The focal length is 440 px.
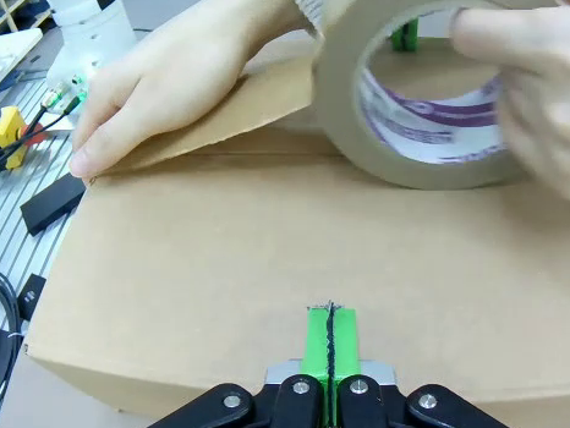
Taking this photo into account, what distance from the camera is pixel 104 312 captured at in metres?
0.188

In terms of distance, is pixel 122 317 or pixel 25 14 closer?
pixel 122 317

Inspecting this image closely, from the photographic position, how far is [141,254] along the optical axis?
0.675ft

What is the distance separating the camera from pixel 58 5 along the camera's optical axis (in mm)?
544

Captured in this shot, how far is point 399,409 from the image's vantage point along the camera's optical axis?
0.313ft

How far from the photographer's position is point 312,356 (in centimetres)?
11.7

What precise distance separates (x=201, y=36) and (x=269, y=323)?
0.146 meters

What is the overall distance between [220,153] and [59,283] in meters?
0.111

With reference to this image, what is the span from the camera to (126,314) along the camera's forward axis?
0.186m

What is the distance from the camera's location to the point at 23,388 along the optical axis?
27.0cm

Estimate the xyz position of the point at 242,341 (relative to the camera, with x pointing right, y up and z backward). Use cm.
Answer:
(-1.7, -5.1, -17.2)

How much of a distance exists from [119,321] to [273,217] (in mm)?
86

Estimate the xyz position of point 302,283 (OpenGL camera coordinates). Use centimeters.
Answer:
(0.7, -2.9, -18.6)

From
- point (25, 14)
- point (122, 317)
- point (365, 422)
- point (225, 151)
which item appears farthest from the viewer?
point (25, 14)

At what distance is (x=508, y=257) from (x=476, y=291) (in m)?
0.024

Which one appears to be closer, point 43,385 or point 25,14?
point 43,385

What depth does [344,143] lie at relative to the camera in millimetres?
200

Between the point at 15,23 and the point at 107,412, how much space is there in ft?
10.911

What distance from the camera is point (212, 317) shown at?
181 millimetres

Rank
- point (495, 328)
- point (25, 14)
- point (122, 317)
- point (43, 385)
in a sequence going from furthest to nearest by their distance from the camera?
point (25, 14) → point (43, 385) → point (122, 317) → point (495, 328)

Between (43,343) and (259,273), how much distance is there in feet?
0.356

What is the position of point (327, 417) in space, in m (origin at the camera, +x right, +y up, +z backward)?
(0.010, -0.053, -0.107)

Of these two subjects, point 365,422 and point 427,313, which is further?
point 427,313
